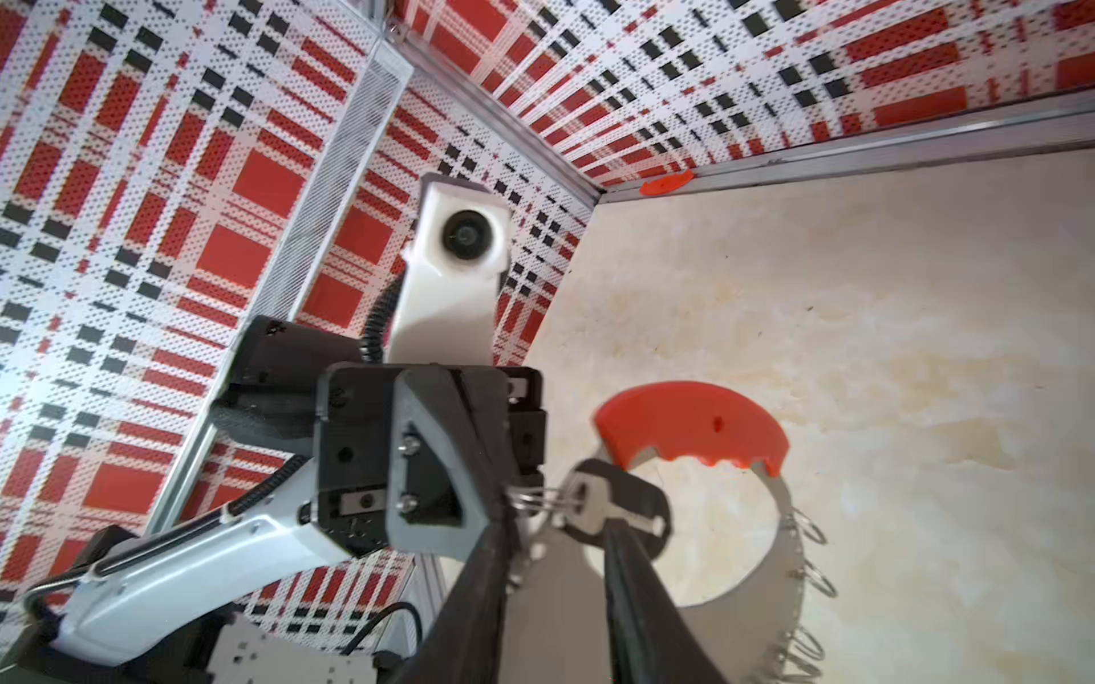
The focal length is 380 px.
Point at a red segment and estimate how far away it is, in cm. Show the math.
Pixel: (268, 183)
Edges: (259, 204), (279, 164)
Apparent span = sqrt((279 - 259)^2 + (204 - 164)^2) = 45 px
Actual span ≈ 6.5 cm
Distance = focal length * actual span / apparent span = 380 * 6.5 / 45 = 54.9 cm
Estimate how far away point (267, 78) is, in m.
0.558
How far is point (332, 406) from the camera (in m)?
0.154
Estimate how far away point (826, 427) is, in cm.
30.8
